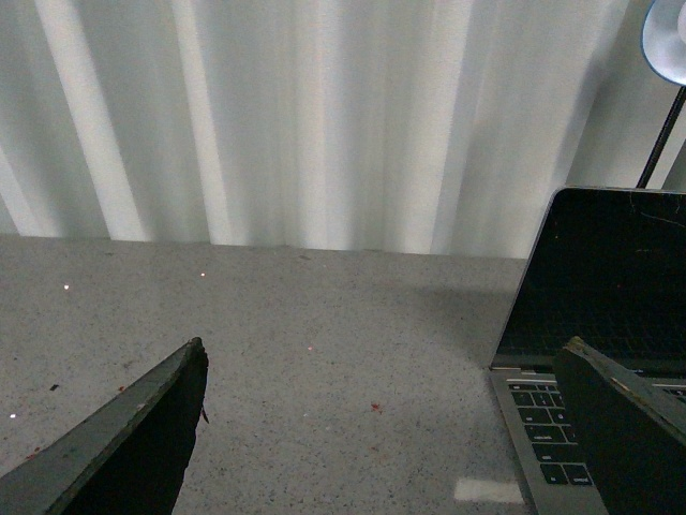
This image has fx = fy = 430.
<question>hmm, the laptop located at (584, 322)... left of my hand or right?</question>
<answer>right</answer>
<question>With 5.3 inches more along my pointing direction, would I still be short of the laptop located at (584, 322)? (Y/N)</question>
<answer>Y</answer>
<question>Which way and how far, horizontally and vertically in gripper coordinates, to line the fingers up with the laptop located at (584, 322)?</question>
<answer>8.6 inches right; 6.9 inches down</answer>
